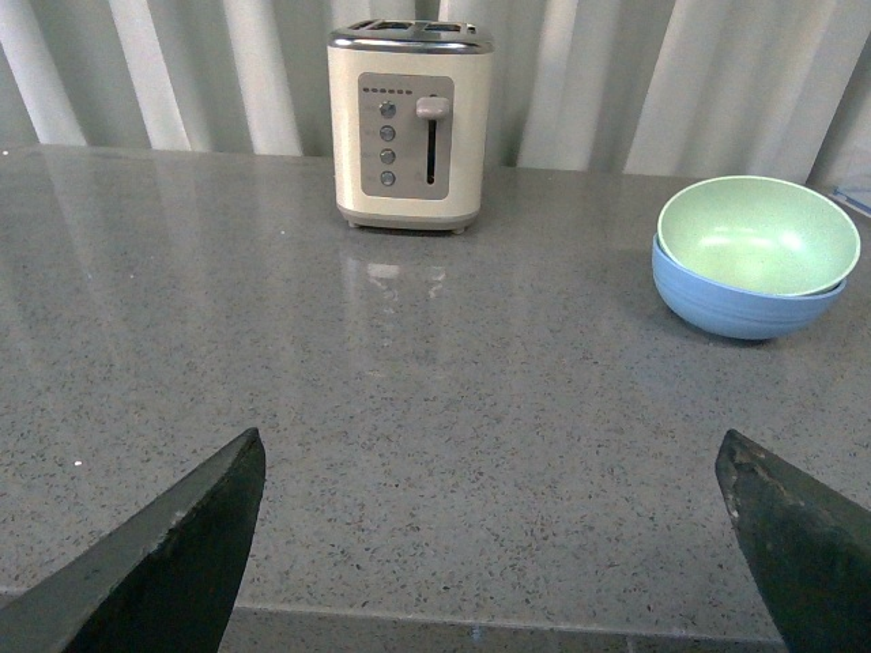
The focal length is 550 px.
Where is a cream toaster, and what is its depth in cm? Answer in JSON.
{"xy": [410, 80], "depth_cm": 46.3}
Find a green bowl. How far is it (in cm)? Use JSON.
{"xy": [760, 234], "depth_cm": 43.8}
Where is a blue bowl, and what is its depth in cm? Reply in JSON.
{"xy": [721, 309], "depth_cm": 37.6}
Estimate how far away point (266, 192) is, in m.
0.666
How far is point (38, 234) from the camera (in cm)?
54.0
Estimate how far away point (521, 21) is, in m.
0.700
